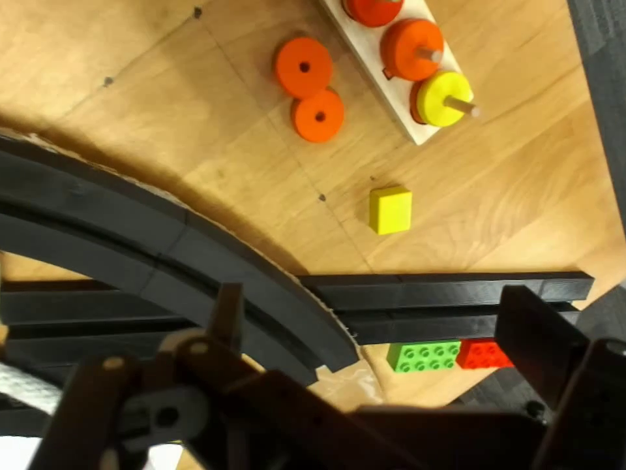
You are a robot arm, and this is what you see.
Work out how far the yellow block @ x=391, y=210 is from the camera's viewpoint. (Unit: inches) 14.8 inches
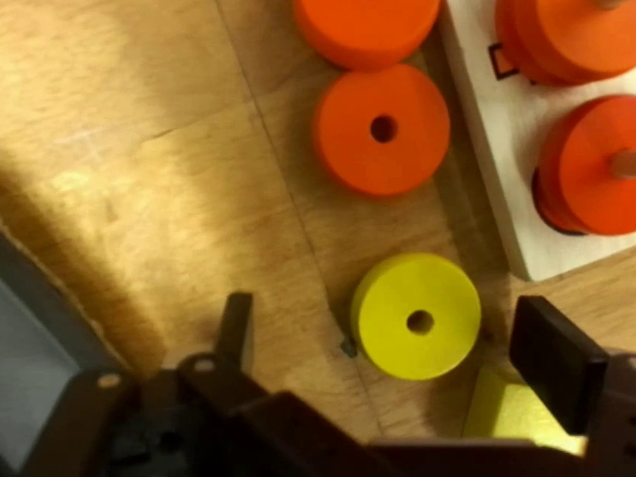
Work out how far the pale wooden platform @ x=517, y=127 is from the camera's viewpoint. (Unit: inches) 6.0 inches
